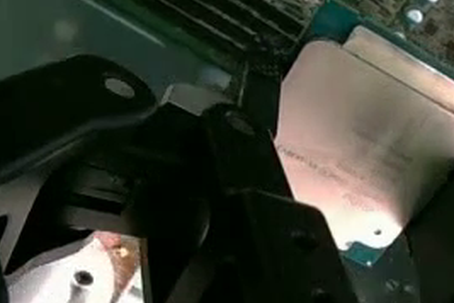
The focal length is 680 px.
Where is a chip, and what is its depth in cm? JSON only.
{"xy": [371, 142], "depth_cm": 14.3}
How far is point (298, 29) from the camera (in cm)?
36.6
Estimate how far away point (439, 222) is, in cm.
14.6
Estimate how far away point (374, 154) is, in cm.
14.5
